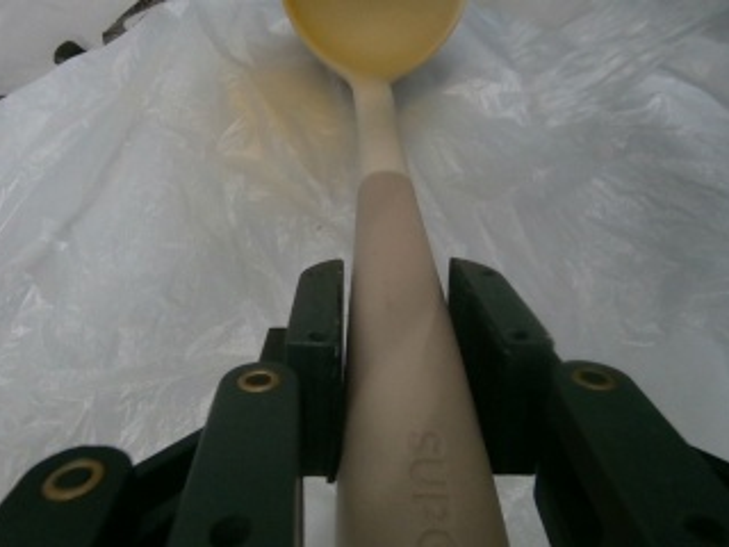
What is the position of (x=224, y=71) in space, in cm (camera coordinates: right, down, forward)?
(-6.5, -9.3, 22.5)

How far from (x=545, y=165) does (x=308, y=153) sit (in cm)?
10.0

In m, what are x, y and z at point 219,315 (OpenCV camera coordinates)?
(-0.047, 0.014, 0.160)

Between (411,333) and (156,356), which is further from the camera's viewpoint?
(156,356)

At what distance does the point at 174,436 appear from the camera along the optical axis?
0.456 ft

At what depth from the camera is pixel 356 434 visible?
2.68 inches

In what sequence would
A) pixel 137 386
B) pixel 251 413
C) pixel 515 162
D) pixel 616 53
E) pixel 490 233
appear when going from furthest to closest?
pixel 616 53
pixel 515 162
pixel 490 233
pixel 137 386
pixel 251 413

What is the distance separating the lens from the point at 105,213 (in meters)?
0.175

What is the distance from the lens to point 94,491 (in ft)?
0.174

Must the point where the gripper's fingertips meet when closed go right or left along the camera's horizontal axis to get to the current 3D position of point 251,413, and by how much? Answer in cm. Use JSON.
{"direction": "left", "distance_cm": 2.0}

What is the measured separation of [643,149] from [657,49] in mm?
83

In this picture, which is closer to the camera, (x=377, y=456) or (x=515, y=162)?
(x=377, y=456)

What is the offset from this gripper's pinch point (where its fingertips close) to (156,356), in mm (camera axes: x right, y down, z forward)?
(-70, 18, 37)

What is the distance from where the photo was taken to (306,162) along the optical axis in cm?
19.9

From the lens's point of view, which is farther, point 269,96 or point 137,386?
point 269,96

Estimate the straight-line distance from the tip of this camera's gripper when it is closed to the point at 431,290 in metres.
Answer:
0.025

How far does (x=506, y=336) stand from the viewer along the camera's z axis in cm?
7.2

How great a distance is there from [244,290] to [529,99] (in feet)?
0.531

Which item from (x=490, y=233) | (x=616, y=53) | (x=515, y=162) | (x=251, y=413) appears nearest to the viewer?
(x=251, y=413)

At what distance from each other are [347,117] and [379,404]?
0.565ft

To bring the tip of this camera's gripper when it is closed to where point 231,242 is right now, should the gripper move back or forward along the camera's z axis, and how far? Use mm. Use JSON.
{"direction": "forward", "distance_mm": 61}

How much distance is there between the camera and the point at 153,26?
0.770 ft

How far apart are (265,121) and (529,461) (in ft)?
0.586

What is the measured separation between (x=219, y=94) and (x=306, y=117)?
0.132 ft

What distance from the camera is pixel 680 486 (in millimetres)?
51

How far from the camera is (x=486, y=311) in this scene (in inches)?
3.13

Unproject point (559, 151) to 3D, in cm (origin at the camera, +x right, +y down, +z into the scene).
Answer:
(8.4, -5.3, 21.6)
